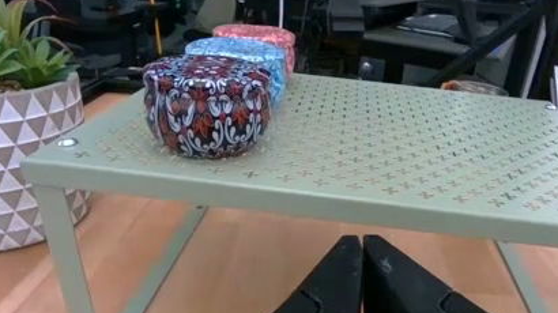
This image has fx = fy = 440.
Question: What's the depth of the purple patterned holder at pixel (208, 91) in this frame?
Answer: 0.182 meters

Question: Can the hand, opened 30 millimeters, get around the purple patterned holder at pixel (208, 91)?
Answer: No

